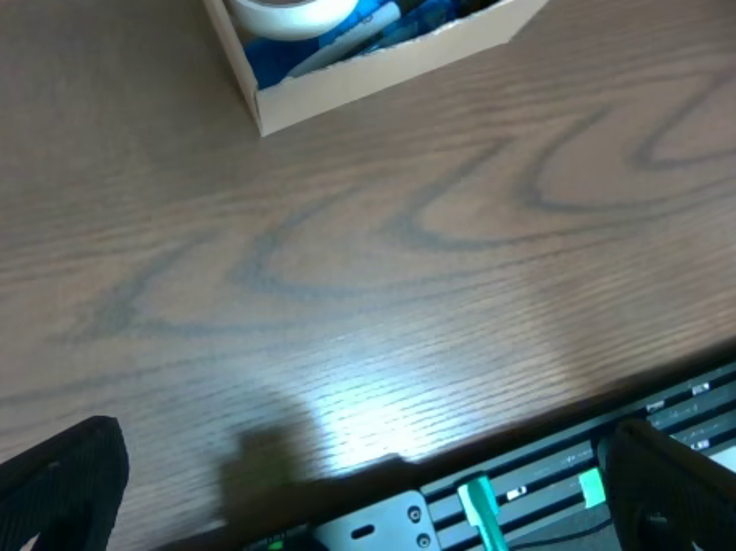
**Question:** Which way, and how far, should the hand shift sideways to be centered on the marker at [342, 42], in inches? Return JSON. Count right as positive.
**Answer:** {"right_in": -0.5}

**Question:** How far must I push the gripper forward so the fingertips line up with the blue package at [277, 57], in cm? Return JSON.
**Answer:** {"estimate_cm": 29.5}

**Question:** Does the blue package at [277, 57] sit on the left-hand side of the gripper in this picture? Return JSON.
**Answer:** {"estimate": true}

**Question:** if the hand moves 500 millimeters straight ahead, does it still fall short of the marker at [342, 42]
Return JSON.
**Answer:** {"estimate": false}

